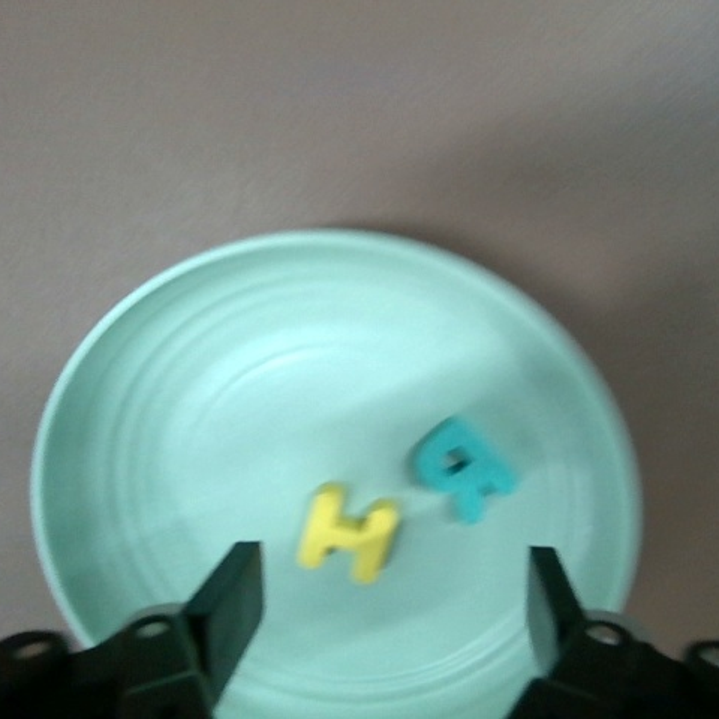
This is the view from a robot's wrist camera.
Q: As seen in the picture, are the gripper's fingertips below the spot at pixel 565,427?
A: Yes.
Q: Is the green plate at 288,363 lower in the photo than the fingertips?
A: No.
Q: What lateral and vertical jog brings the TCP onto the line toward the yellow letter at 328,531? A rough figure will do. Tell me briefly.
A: Shift it 3 centimetres to the left and 0 centimetres up.
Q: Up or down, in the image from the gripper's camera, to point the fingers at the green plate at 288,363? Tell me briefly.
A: Shift up.
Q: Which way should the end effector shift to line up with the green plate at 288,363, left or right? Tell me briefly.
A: I'm going with left.
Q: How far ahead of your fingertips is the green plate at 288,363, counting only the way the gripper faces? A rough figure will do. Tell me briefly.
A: Roughly 4 centimetres.
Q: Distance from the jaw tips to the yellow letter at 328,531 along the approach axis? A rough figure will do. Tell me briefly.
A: About 4 centimetres.
